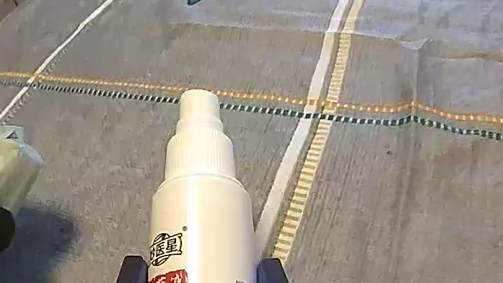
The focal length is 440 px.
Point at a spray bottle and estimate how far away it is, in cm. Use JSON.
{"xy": [204, 270], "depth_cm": 10.6}
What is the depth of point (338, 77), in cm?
23.7
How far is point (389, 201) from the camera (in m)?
0.18
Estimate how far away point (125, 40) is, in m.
0.32
